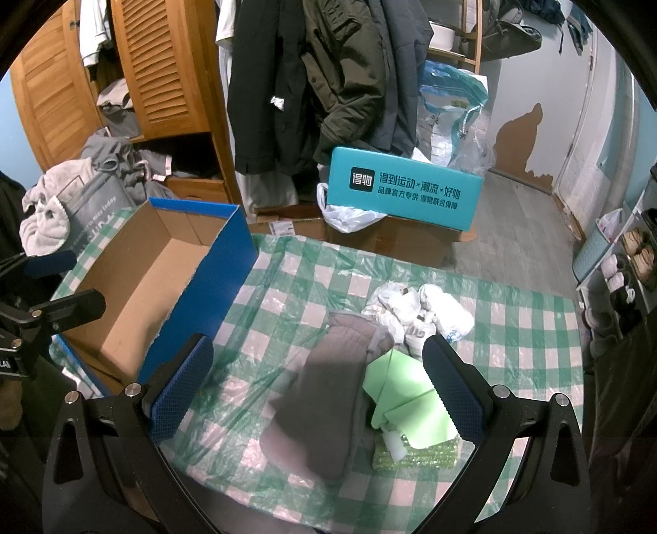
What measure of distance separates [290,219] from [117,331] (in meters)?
0.616

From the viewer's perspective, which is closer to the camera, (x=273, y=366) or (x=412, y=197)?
(x=273, y=366)

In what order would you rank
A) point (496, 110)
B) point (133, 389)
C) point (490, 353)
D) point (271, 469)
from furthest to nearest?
point (496, 110) > point (490, 353) > point (271, 469) > point (133, 389)

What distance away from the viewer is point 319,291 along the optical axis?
1.214ft

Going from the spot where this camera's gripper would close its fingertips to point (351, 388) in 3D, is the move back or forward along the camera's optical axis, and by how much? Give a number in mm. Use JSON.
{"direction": "forward", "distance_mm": 128}

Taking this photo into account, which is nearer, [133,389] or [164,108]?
[133,389]

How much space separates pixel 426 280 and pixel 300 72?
52.5 cm

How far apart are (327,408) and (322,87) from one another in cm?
65.0

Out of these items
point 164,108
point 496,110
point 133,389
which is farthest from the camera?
point 496,110

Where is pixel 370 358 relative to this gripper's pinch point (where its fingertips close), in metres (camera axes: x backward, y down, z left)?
(-0.141, 0.069, -0.059)

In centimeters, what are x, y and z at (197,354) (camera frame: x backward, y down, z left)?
(-8.8, 3.5, 4.8)

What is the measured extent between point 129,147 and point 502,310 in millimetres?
1262

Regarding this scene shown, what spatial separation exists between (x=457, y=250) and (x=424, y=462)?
2.811 feet

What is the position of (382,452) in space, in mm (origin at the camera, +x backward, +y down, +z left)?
(-225, 213, -74)

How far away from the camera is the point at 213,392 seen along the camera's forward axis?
0.273m

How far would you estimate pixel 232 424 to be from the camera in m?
0.249

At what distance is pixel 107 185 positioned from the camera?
52.4 cm

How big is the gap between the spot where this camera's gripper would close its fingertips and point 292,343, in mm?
209

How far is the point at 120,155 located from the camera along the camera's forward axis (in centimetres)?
69.5

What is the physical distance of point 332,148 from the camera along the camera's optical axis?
505 mm

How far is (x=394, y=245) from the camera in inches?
25.14

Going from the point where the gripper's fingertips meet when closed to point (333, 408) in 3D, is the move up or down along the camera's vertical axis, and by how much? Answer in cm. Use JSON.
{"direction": "down", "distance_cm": 13.5}

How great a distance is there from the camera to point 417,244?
0.621 metres

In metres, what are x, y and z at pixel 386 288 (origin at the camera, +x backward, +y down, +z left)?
(-0.338, 0.031, -0.094)

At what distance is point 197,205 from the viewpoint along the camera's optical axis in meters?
0.357

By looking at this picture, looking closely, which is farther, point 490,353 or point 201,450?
point 490,353

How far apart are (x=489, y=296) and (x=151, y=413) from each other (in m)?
0.431
